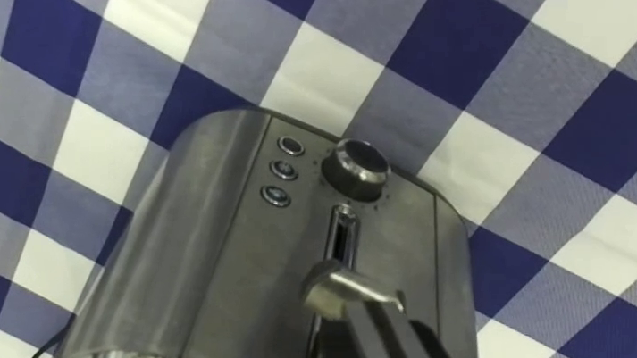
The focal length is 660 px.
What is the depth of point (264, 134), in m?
0.274
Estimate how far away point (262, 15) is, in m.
0.285
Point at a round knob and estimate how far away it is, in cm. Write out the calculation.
Position in the image: (357, 168)
Edge pixels: (333, 149), (382, 192)
Apparent size = sqrt((382 - 333)^2 + (192 - 149)^2) = 65 px
Actual size ≈ 2.6 cm
Distance from the camera = focal length * actual size / apparent size = 660 * 2.6 / 65 = 26.4 cm
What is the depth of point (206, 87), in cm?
30.7
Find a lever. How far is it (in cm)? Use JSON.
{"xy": [339, 287], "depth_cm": 18.7}
